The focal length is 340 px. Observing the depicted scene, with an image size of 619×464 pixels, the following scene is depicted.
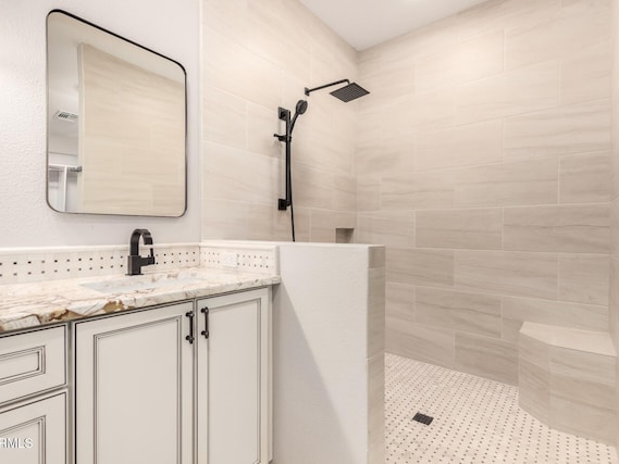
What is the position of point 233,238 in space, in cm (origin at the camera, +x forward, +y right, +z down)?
(201, -45, 4)

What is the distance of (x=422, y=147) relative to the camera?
8.93ft

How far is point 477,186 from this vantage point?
2.48 m

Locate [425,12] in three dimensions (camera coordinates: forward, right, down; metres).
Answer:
(2.57, 0.87, -1.64)

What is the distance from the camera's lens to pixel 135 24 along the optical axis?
160cm

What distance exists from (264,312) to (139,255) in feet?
2.04

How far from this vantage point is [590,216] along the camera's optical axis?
2082 mm

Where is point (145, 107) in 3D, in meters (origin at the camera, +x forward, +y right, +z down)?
(1.63, -0.79, -0.60)

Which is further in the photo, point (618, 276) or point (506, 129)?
point (506, 129)

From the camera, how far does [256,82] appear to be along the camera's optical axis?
7.11 feet

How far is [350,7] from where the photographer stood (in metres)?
2.54

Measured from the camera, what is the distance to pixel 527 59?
90.1 inches

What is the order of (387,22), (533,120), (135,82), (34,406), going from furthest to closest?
(387,22) > (533,120) > (135,82) > (34,406)

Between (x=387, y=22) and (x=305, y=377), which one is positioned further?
(x=387, y=22)

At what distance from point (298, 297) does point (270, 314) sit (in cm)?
15

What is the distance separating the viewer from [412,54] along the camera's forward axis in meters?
2.78

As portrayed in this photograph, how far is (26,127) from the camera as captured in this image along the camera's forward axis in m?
1.26

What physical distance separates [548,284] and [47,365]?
8.43ft

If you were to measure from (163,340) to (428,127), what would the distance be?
2.42 m

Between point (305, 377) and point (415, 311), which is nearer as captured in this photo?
point (305, 377)

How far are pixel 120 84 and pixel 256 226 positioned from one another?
3.37 feet

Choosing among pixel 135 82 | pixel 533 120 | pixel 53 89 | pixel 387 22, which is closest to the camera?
pixel 53 89

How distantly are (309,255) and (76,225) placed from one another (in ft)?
3.20
